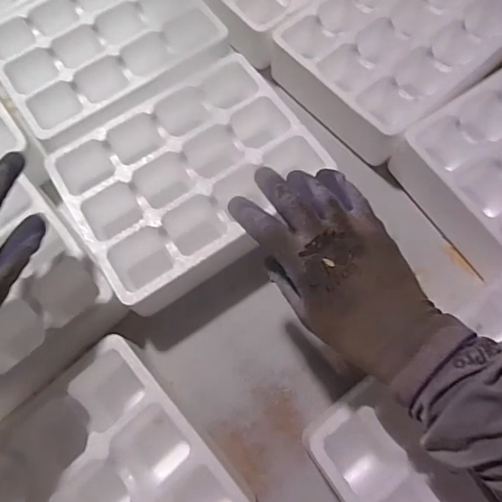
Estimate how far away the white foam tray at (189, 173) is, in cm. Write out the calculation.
Opposite edges: (84, 246), (291, 111)
True size ≈ 26.1 cm
Size in the image = sqrt((291 - 84)^2 + (246 - 111)^2) = 247 px
Focal length ≈ 470 px
Depth = focal length * true size / size in the image = 470 * 26.1 / 247 = 49.7 cm
